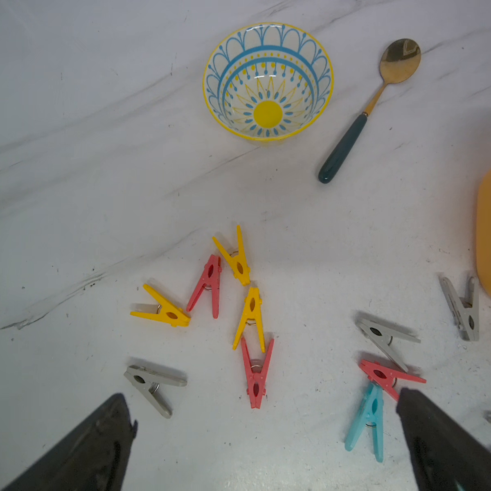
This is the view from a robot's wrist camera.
sideways move needed to align with the gold spoon at (x=401, y=58), in inches? Answer in JSON. Positive means left.
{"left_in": -6.2}
Could you work out how far sideways the hand needs to shift to line up with the patterned bowl at (x=267, y=75), in inches? Answer in JSON. Count left as positive.
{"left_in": -0.5}
Could you work out how far sideways the hand needs to shift to line up with the grey clothespin at (x=147, y=381), in inches? Answer in JSON. Use signs: + is left.
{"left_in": 3.7}
